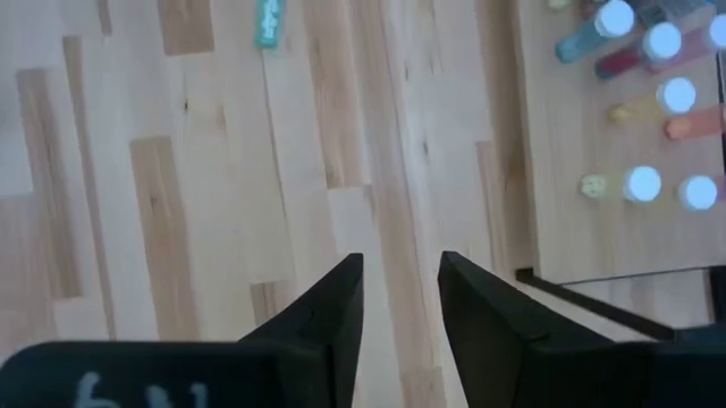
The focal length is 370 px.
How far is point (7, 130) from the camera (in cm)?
32.9
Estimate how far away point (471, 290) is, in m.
0.079
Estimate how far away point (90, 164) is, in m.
0.337
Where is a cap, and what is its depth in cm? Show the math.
Pixel: (676, 91)
Edges: (657, 95), (695, 95)
Apparent span = 695 - 657 = 38 px
Real span ~ 3.0 cm
Depth = focal length * real span / apparent span = 370 * 3.0 / 38 = 29.2 cm
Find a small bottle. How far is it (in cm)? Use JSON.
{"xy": [659, 47], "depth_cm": 27.9}
